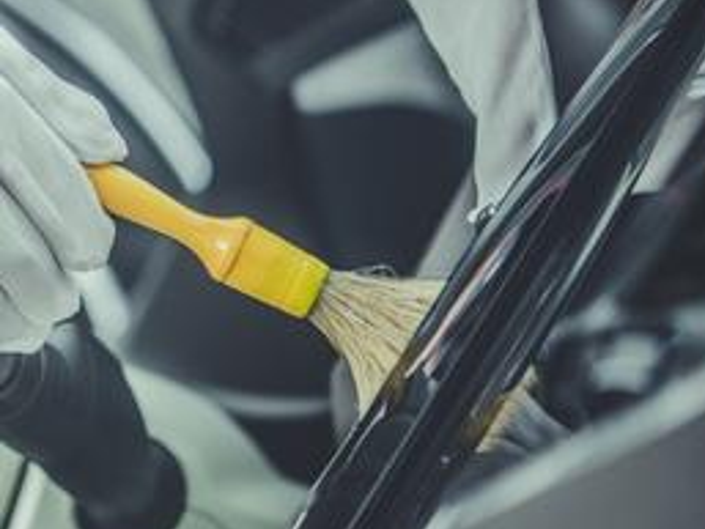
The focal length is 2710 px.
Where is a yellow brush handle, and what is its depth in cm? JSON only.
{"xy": [171, 217], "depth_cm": 98.9}
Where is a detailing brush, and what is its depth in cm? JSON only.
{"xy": [283, 278], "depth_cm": 98.9}
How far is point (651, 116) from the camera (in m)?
0.919
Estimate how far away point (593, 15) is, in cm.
111.4
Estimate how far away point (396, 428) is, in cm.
93.0
